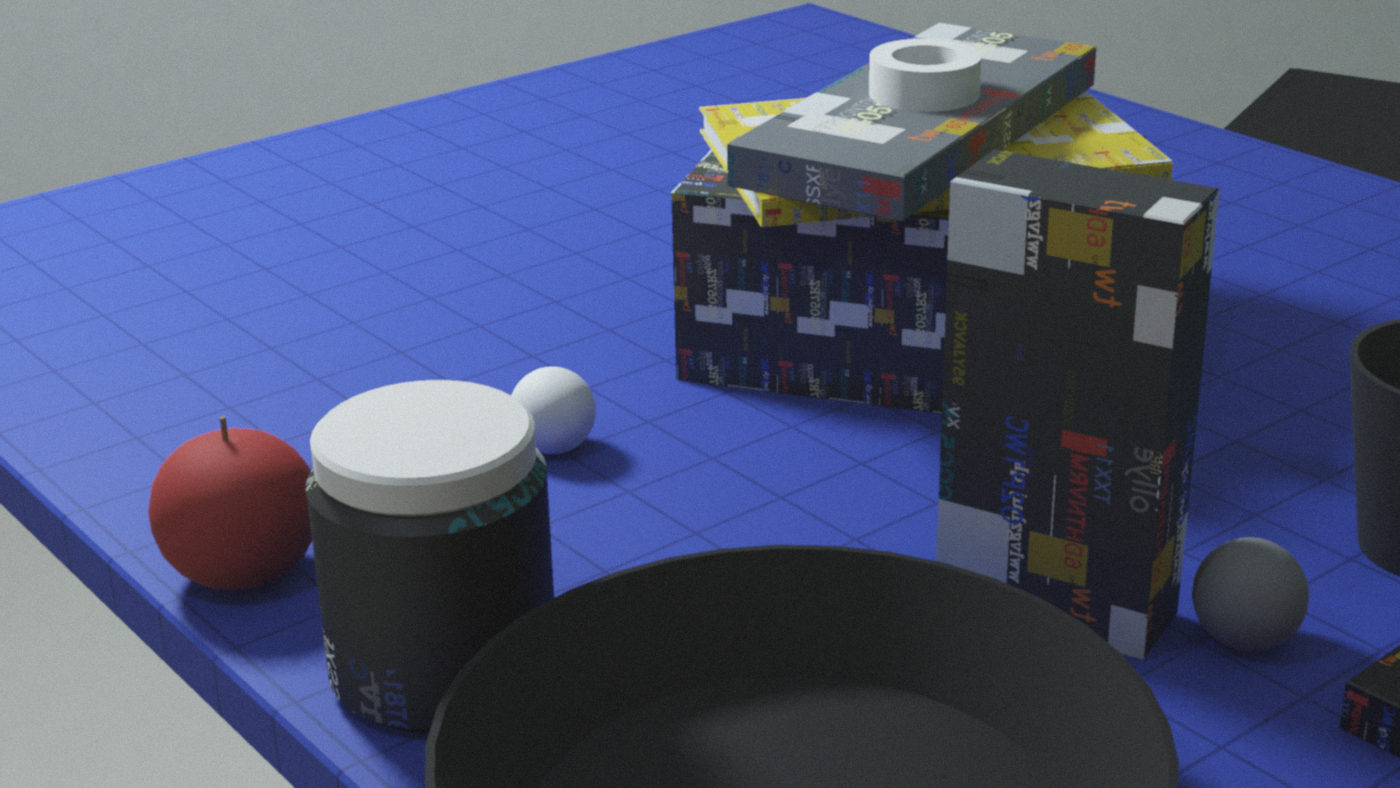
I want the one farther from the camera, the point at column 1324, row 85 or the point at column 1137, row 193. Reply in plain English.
Between the point at column 1324, row 85 and the point at column 1137, row 193, the one lying at greater depth is the point at column 1324, row 85.

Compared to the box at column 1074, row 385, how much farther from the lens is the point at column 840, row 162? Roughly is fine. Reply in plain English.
Along the optical axis, the point at column 840, row 162 is offset behind the box at column 1074, row 385 by 14 centimeters.

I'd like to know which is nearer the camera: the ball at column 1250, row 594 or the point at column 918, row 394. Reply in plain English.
Looking at the ball at column 1250, row 594 and the point at column 918, row 394, the camera sits closer to the ball at column 1250, row 594.

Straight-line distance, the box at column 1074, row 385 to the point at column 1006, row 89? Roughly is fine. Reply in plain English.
The distance separating the box at column 1074, row 385 and the point at column 1006, row 89 is roughly 27 centimeters.

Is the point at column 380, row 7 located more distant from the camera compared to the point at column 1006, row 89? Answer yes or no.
yes

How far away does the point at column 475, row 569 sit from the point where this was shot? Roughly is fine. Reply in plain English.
The camera sees the point at column 475, row 569 at a depth of 71 centimeters.

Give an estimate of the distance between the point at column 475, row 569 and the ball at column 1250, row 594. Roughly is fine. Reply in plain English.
The straight-line distance between the point at column 475, row 569 and the ball at column 1250, row 594 is 28 centimeters.

